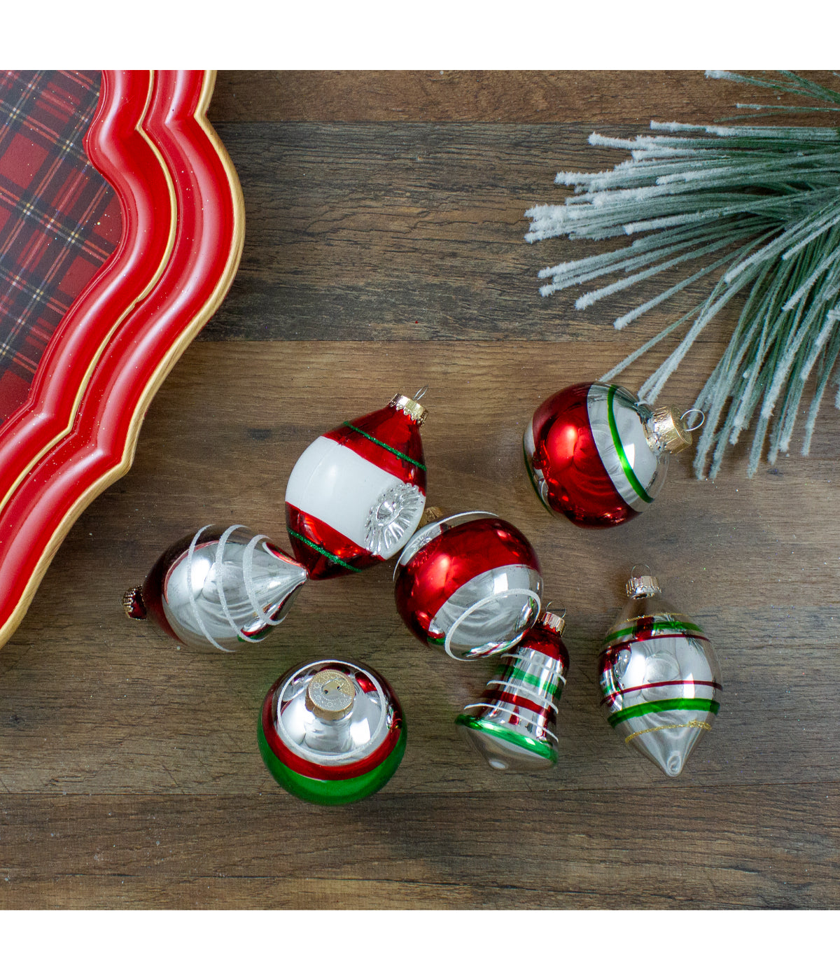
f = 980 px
Which is closest to the camera between the point at (677, 513) and the red and white teardrop ornament seen at (359, 491)? Answer: The red and white teardrop ornament seen at (359, 491) is nearer the lens.
Let me know the depth of the point at (436, 346). Answer in millimetres. Answer: Somewhere near 463 mm.
Camera-to-glass christmas ornament seen at (658, 677) range (millimetres)? Answer: Approximately 409 mm.
From this vantage point, how far off is the point at (49, 533) (millimetres)? Answer: Estimated at 423 mm.
What's the distance from my viewpoint to the point at (12, 710) (millimetres)? Answer: It's roughly 442 mm from the lens.
